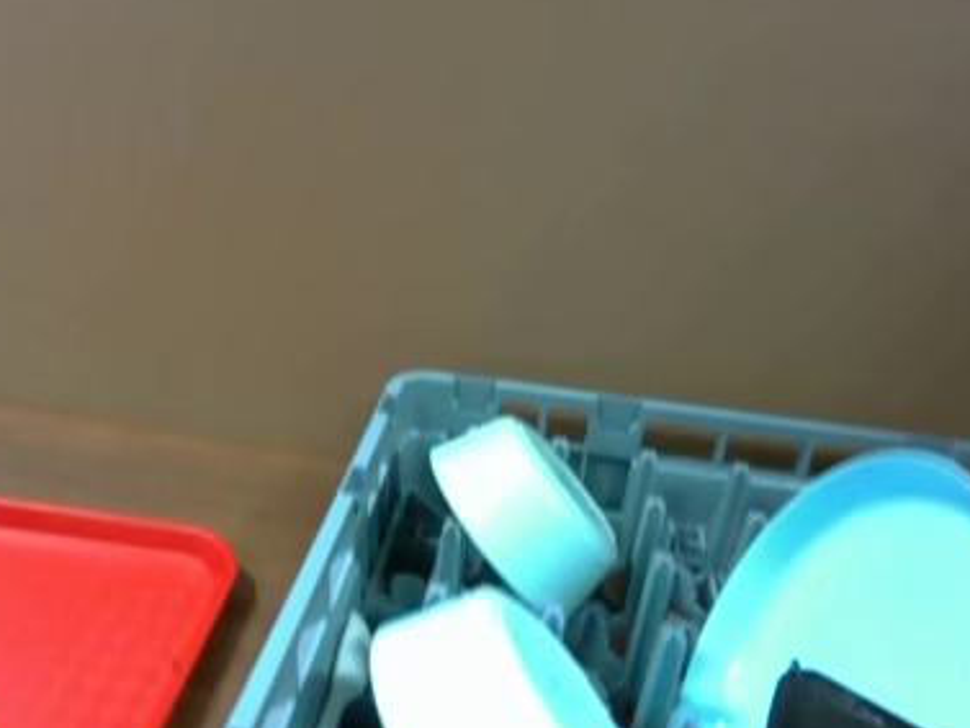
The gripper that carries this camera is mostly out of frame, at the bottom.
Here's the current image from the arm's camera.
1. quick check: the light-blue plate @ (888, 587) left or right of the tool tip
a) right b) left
a
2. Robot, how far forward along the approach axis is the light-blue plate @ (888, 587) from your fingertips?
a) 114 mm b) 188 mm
b
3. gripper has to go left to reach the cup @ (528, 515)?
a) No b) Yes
a
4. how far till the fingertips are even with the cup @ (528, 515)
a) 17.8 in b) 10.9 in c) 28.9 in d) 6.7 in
b
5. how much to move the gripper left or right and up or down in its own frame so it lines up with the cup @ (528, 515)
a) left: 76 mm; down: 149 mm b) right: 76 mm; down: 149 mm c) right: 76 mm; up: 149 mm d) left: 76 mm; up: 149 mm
b
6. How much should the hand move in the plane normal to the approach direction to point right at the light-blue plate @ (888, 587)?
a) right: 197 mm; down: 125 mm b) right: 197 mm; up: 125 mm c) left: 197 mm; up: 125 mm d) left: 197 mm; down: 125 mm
a
